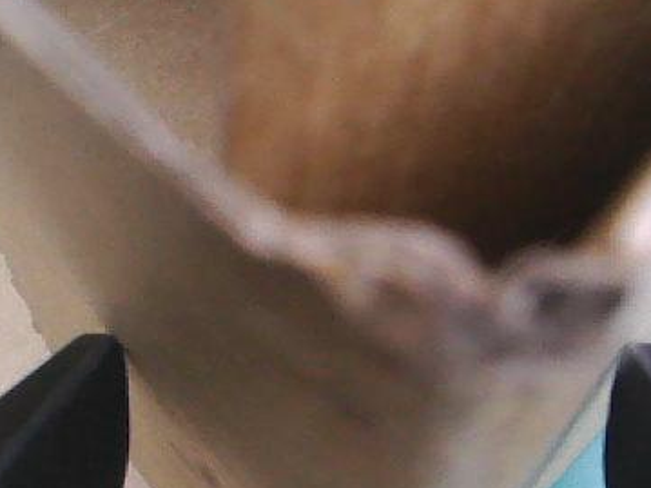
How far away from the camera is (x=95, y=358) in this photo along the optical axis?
111mm

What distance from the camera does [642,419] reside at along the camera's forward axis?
4.29 inches

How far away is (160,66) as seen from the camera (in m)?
0.268

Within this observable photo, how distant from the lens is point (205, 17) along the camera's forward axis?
0.272m

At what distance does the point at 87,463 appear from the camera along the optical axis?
0.110 meters
